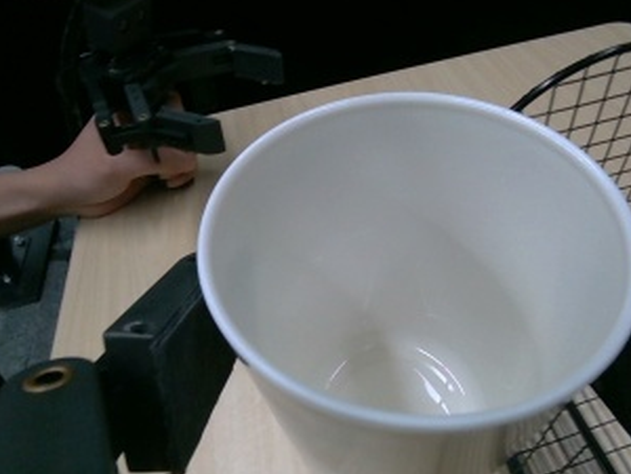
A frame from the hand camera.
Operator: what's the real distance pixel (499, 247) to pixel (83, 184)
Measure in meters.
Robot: 0.345 m.
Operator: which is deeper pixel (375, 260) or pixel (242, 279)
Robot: Pixel (375, 260).
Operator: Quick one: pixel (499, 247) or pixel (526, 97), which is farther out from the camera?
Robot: Pixel (526, 97).
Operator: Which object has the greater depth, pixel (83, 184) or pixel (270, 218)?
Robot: Pixel (83, 184).
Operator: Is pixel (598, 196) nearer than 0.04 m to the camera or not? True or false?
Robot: False.
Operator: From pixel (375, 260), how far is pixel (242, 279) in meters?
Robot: 0.042 m.
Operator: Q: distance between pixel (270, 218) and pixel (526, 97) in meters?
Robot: 0.136 m.
